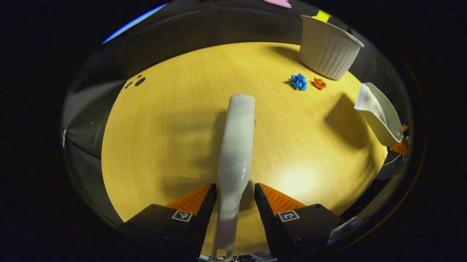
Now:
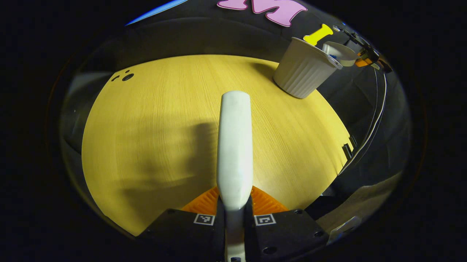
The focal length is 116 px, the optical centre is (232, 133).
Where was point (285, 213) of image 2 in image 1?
on the gripper
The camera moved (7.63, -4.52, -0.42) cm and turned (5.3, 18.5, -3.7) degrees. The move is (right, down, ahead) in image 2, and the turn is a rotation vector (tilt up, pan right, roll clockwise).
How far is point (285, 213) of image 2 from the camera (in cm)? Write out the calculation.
In image 1: it moves with the camera, so can't triangulate
Estimated depth: about 6.2 cm
